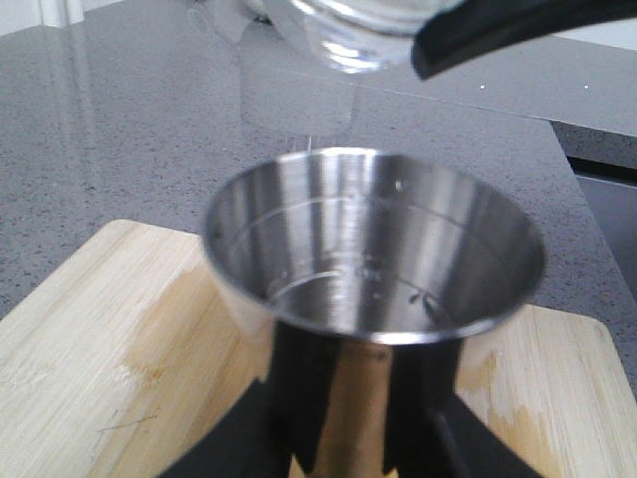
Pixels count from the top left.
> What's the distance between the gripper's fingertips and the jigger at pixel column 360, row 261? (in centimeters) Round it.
3 cm in a straight line.
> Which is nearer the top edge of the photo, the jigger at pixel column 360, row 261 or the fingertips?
The jigger at pixel column 360, row 261 is closer to the top edge than the fingertips.
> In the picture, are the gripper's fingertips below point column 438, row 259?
Yes.
